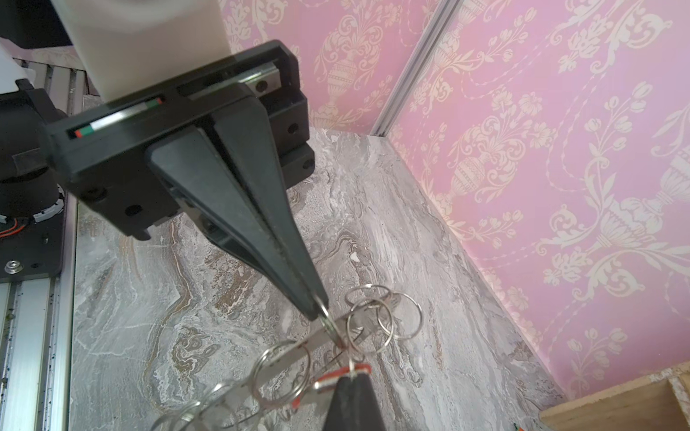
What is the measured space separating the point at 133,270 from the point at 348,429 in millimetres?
409

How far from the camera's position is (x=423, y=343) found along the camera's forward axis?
49.7cm

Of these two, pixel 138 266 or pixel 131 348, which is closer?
pixel 131 348

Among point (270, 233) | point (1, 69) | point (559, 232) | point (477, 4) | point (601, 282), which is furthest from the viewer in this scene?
point (477, 4)

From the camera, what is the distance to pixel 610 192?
0.518m

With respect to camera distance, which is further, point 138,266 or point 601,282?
point 601,282

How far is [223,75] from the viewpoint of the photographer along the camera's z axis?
130 millimetres

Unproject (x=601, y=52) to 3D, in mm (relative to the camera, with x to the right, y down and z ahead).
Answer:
(458, -272, 526)

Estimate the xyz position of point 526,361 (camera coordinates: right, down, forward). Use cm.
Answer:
(35.7, 26.9, 57.3)

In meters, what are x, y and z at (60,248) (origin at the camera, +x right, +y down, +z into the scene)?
(-0.330, 0.036, 0.354)

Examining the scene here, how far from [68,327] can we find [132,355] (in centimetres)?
6.9

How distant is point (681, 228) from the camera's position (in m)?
0.448

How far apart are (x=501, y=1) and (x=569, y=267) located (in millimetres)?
561

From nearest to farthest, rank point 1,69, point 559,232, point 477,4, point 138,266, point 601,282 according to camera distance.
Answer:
point 1,69 < point 138,266 < point 601,282 < point 559,232 < point 477,4

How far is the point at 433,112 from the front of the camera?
82.5 centimetres

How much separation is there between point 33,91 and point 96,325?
227mm

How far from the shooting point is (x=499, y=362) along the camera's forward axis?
0.541 meters

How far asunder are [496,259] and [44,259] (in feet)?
2.534

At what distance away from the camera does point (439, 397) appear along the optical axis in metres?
0.446

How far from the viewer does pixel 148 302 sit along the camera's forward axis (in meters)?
0.365

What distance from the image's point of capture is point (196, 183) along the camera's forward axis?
0.107 metres

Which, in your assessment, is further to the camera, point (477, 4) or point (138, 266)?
point (477, 4)

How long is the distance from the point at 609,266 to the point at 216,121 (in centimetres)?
67.2
